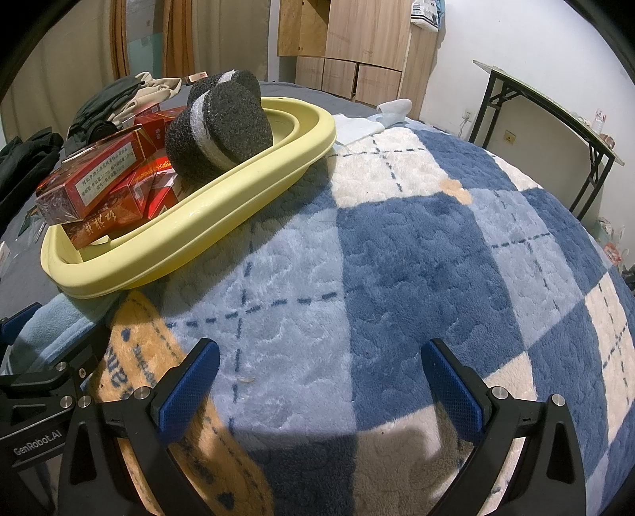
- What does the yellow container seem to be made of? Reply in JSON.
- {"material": "plastic"}
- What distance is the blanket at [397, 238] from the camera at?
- 151 millimetres
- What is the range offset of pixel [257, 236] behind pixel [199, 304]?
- 29 millimetres
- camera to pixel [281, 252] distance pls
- 145 millimetres
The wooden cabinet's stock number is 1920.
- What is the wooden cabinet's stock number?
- The wooden cabinet's stock number is 1920.
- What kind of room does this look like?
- A bedroom
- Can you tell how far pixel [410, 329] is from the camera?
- 118 millimetres
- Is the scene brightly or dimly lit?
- Fairly bright
